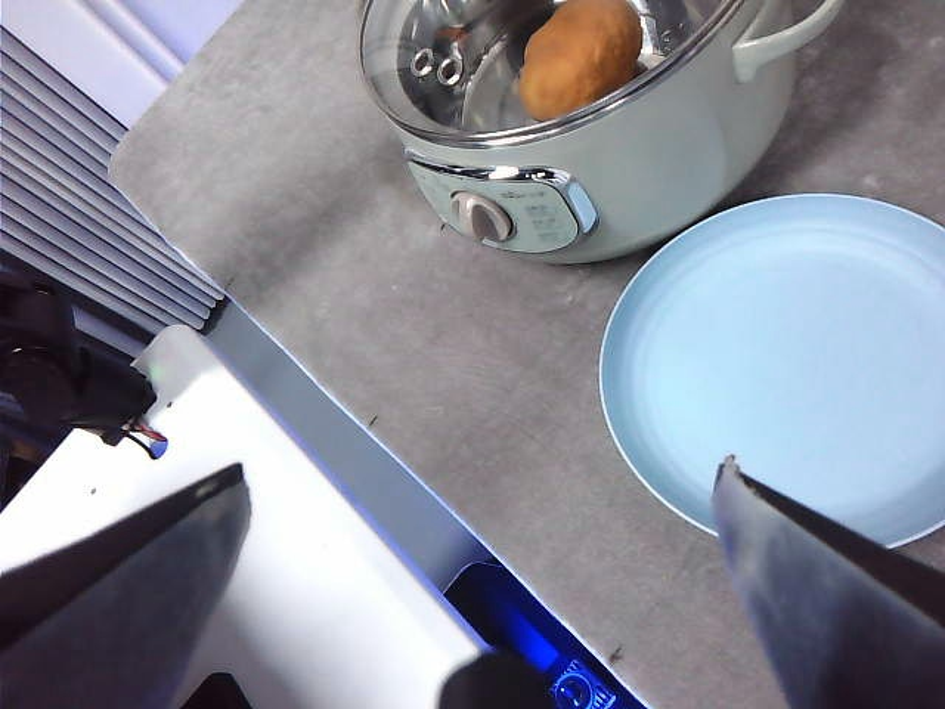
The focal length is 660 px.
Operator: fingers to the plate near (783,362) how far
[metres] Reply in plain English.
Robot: Distance is 0.28m.
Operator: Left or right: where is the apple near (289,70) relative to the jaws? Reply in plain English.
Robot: I can't answer that: there isn't an apple in the photo.
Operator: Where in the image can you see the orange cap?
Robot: I don't see any orange cap in this image.
